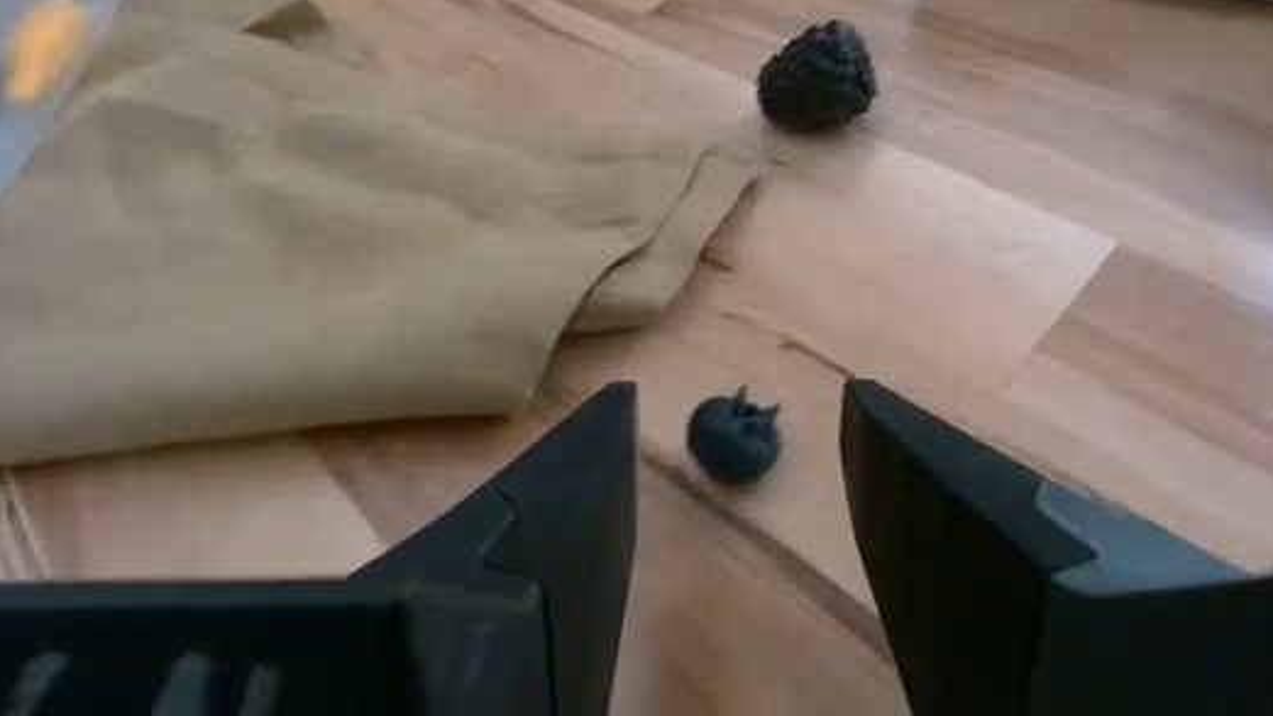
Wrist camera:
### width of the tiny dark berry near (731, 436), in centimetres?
Best guess: 1.5 centimetres.

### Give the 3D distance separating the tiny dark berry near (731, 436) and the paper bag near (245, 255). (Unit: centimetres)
12.4 centimetres

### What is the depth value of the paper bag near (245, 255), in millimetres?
180 millimetres or so.

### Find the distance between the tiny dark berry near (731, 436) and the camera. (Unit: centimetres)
About 12.5 centimetres.

